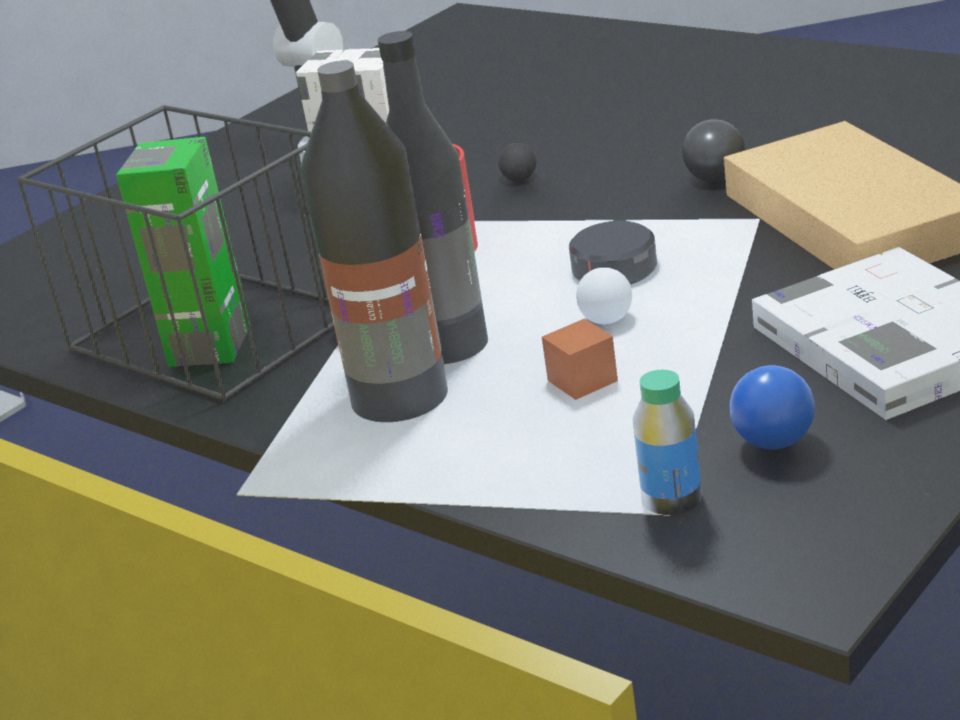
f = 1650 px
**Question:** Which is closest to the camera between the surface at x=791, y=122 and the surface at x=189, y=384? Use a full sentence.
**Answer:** Looking at the surface at x=791, y=122 and the surface at x=189, y=384, the camera sits closer to the surface at x=189, y=384.

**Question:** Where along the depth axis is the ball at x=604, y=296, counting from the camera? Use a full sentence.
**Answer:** The ball at x=604, y=296 lies at roughly 151 centimetres from the camera.

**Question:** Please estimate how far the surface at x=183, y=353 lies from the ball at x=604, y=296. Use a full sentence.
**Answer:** The segment joining the surface at x=183, y=353 and the ball at x=604, y=296 has a length of 39 centimetres.

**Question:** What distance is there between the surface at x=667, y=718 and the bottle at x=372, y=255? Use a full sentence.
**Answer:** In the real scene, the surface at x=667, y=718 and the bottle at x=372, y=255 are separated by 89 centimetres, point to point.

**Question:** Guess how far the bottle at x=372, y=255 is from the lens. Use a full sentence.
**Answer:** The distance between the lens and the bottle at x=372, y=255 is 136 centimetres.

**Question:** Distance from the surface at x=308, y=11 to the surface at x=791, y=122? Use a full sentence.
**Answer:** Taking depth into account, the surface at x=791, y=122 and the surface at x=308, y=11 are 56 centimetres apart.

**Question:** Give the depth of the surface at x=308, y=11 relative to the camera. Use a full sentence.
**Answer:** In this image, the depth of the surface at x=308, y=11 is roughly 186 centimetres.

